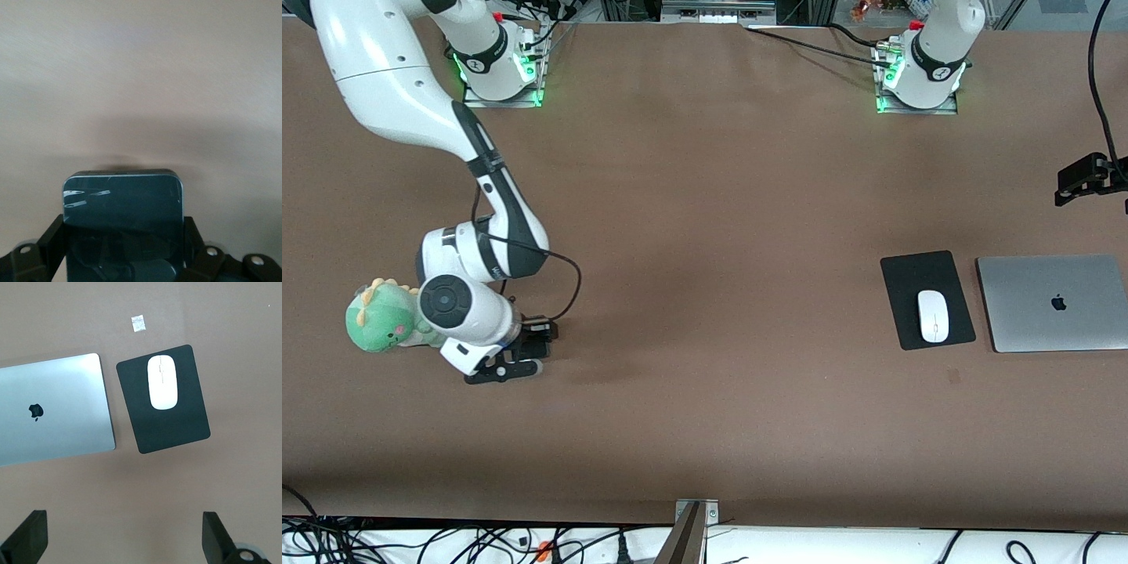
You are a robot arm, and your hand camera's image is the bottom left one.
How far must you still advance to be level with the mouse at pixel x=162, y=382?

40.2 centimeters

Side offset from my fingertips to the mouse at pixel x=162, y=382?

5.3 centimeters to the right

